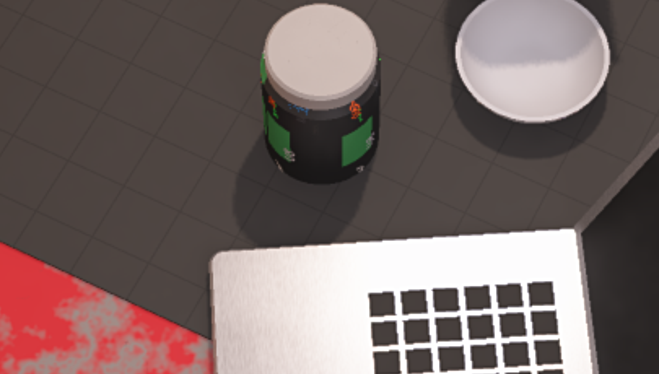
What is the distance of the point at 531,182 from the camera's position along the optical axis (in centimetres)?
146.5

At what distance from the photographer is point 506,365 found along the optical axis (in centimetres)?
139.5

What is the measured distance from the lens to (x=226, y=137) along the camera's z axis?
1481 millimetres

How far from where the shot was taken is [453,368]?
1395mm

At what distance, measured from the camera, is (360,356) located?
1400mm

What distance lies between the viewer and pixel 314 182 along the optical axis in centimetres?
145.7

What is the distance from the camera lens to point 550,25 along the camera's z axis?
150.5cm

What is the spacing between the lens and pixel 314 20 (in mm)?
1394

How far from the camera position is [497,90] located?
1491 millimetres
